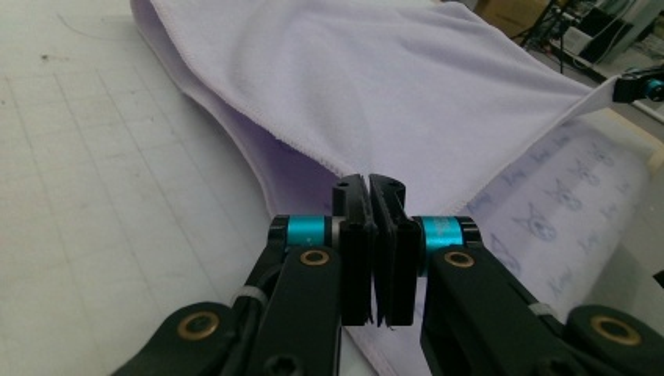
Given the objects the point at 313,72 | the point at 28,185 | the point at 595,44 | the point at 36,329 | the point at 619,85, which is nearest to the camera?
the point at 36,329

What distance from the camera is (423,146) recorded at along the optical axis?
0.216 m

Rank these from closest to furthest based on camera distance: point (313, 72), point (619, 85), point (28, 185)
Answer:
point (28, 185) → point (313, 72) → point (619, 85)

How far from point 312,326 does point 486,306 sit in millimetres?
30

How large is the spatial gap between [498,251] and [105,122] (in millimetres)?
221

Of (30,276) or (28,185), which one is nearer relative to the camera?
(30,276)

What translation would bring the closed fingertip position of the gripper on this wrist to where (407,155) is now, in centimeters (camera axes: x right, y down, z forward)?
(3.6, -2.7, 9.0)

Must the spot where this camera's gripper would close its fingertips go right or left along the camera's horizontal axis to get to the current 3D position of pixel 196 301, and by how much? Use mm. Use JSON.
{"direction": "left", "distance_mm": 60}

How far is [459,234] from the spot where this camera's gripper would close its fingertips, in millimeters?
38

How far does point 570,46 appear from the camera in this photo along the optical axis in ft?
8.788

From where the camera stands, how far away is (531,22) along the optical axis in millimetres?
2408

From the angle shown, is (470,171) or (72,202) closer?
(72,202)

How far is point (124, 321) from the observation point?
0.377 ft

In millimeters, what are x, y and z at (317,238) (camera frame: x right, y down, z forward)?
(-4, 12, 82)

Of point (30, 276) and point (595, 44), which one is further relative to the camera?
point (595, 44)

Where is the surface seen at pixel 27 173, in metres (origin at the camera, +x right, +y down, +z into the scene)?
(-0.128, -0.006, 0.141)

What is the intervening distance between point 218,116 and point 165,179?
0.142ft

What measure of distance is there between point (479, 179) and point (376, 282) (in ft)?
0.478

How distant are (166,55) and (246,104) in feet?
0.258

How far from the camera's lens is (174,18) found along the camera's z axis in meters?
0.207

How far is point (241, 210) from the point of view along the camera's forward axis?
0.524 ft

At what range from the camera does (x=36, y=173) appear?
14.2cm

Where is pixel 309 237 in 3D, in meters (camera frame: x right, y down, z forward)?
(-0.006, 0.012, 0.082)

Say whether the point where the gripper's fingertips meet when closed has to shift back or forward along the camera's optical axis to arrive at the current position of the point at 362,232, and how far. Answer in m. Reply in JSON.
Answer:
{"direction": "back", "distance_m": 0.035}

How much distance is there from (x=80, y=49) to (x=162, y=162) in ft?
0.352

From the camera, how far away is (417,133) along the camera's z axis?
22.5 centimetres

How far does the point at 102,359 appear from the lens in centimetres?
10.6
